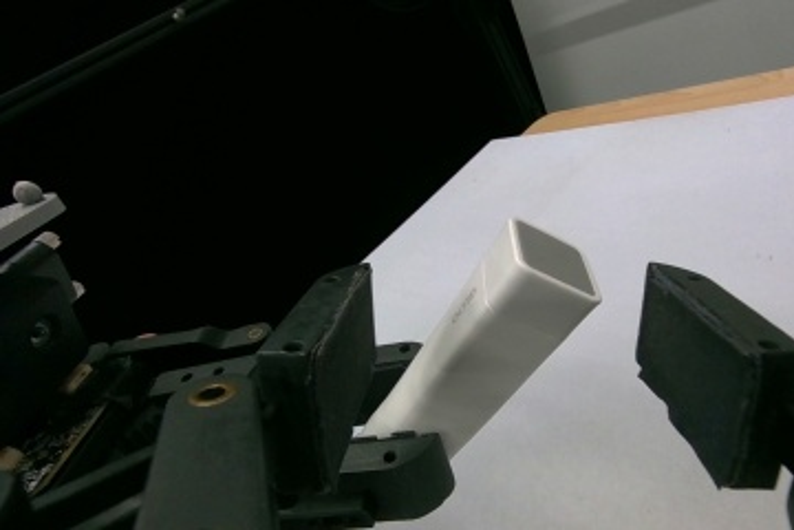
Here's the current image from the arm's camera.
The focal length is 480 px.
the white tube at pixel 528,299 real width (centimetres): 2.1
depth at the white tube at pixel 528,299 (centimetres): 8.8
